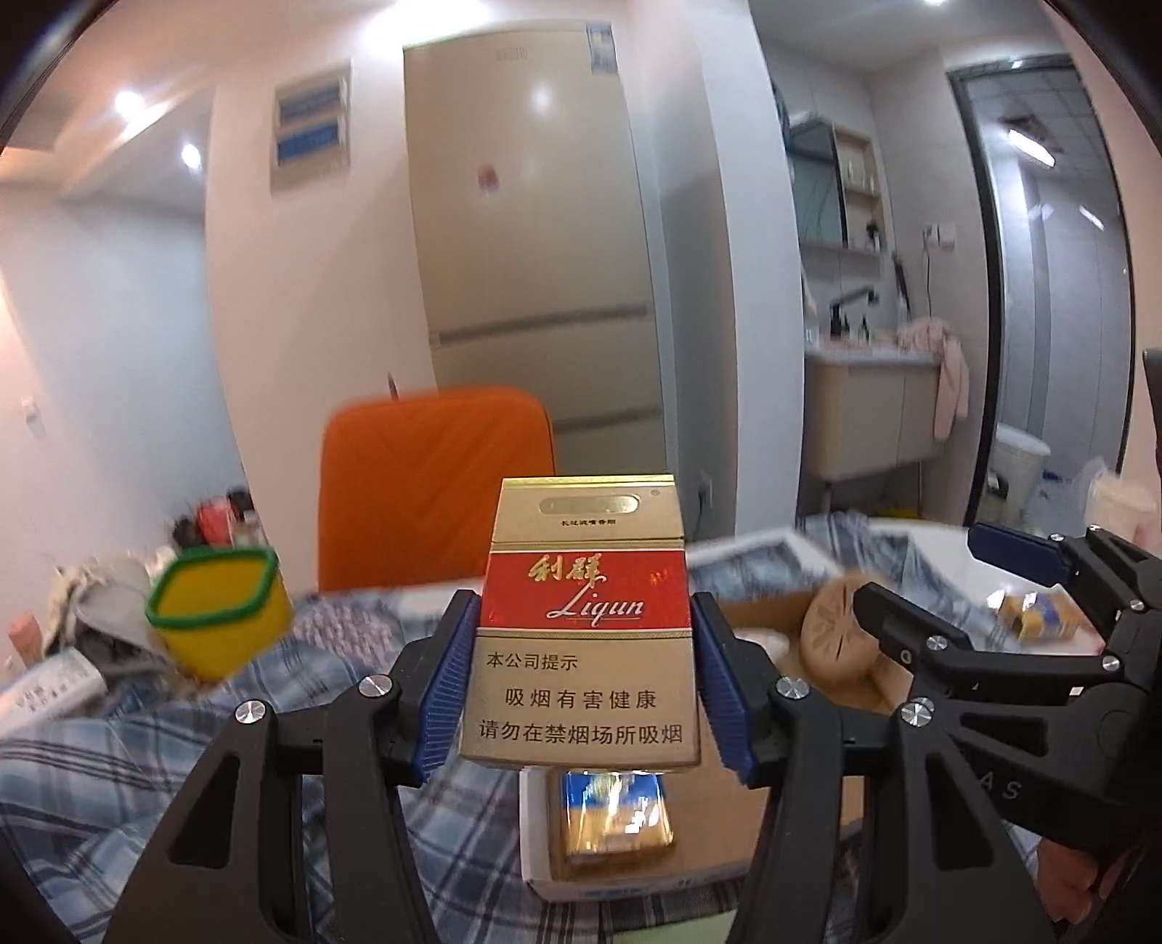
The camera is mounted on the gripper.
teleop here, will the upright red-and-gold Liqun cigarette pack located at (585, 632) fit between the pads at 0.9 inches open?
nope
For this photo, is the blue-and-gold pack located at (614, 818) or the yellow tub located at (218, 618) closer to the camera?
The blue-and-gold pack is closest.
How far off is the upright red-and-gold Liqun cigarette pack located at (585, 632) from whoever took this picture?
I'd say 10.5 centimeters.
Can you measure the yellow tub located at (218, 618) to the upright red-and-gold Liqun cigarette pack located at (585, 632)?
Estimated: 32.6 centimeters.
